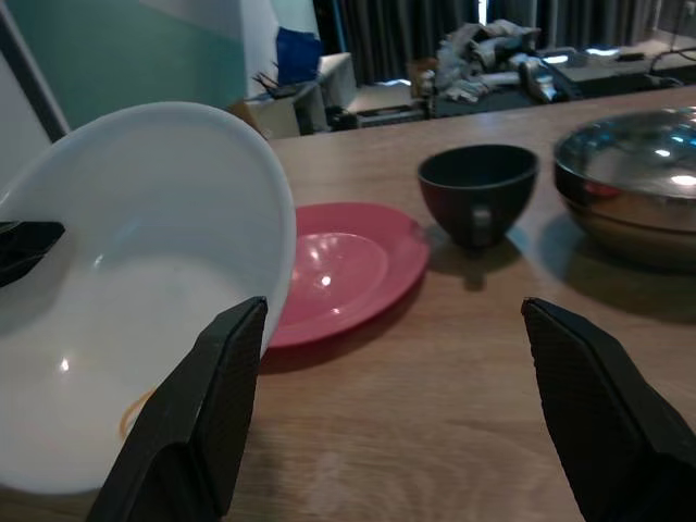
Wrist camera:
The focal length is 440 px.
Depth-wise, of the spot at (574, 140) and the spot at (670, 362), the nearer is the spot at (670, 362).
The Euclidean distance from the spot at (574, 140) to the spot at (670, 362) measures 183 mm.
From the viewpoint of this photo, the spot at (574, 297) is 293 mm away.
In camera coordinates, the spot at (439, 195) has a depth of 322 mm.
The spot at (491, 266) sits 339 mm from the camera.
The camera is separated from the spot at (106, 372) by 185 mm.
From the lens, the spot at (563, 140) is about 339 mm away.
